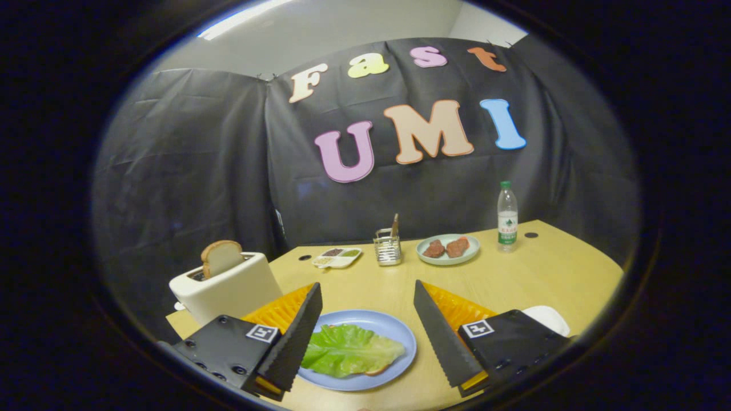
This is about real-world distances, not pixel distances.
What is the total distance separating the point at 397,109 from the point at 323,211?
69.3 cm

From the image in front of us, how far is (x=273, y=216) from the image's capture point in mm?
992

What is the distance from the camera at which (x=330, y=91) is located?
0.820 m

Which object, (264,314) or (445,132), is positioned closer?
(264,314)

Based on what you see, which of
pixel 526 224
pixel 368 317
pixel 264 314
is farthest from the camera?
pixel 526 224

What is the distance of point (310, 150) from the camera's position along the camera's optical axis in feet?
2.971

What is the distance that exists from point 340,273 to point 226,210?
0.682 metres

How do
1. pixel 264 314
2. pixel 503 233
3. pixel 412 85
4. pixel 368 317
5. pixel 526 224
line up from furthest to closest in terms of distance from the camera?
pixel 412 85
pixel 526 224
pixel 503 233
pixel 368 317
pixel 264 314

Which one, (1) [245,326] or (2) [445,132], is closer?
(1) [245,326]

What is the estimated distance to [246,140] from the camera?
2.740 feet

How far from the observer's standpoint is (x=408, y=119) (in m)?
0.758

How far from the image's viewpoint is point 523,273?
1.028 feet

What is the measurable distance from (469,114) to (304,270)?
103.6 centimetres

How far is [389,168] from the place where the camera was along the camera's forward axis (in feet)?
2.703

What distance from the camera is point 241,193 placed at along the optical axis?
2.674 feet

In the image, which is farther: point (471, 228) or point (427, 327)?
point (471, 228)

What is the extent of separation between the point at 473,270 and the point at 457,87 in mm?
949

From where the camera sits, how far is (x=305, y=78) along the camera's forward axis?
83.9 centimetres

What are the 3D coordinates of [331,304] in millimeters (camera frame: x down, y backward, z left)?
(245, -381, 91)

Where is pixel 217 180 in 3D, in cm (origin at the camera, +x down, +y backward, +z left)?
(-18.2, -68.4, 75.7)

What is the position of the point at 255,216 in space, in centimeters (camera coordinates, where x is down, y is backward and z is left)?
(2.0, -87.6, 62.2)

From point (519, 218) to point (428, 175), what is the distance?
1.671 feet

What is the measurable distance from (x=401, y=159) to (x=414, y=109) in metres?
0.302
